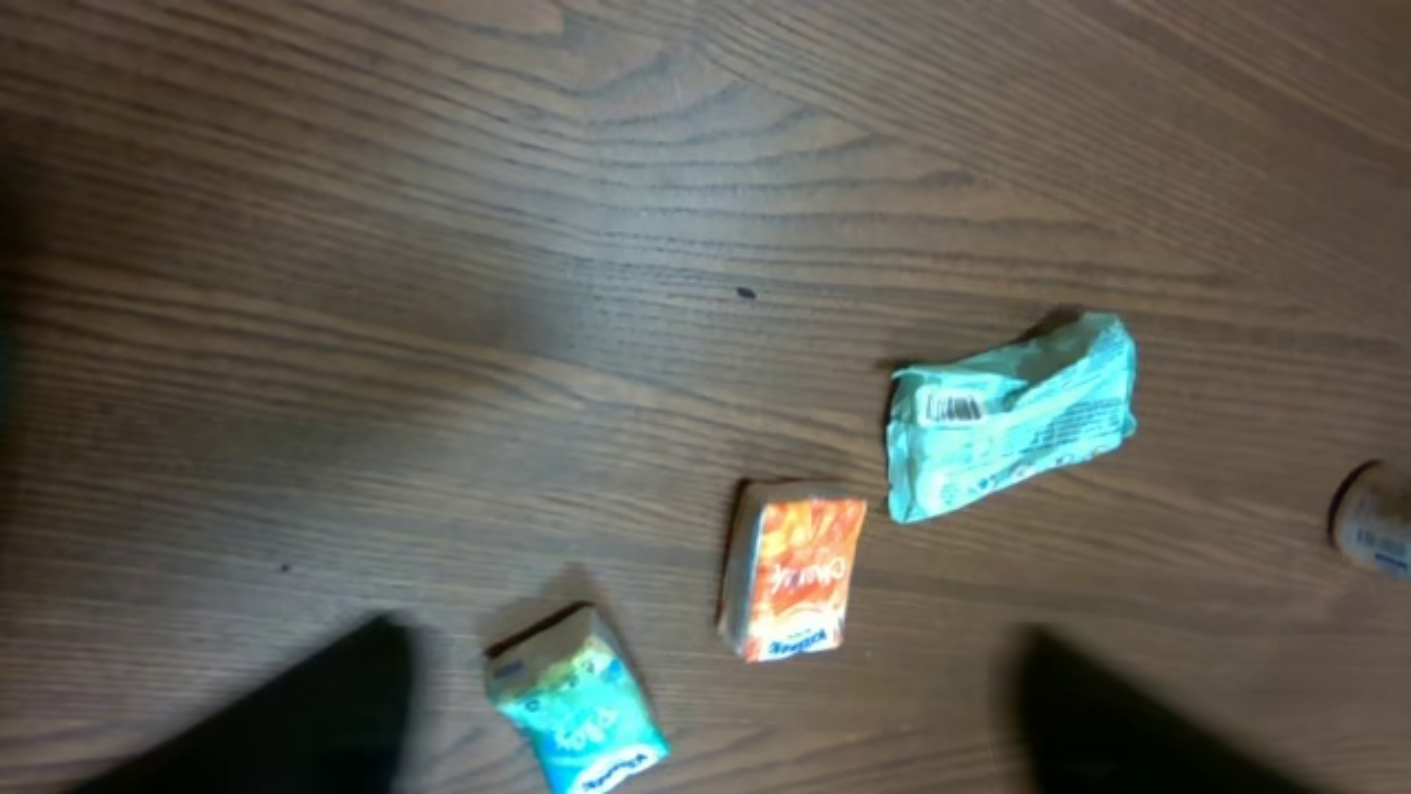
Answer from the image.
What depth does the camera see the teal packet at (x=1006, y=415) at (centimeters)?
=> 31.8
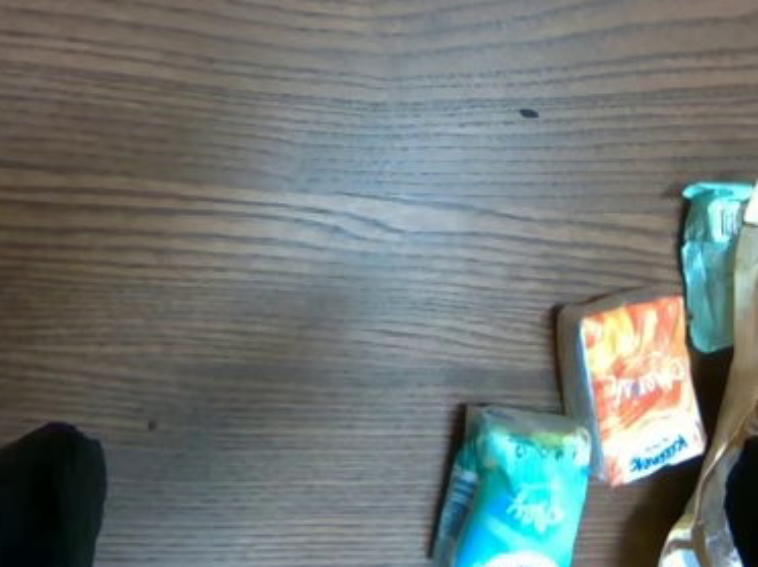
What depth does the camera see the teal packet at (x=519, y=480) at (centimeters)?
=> 25.7
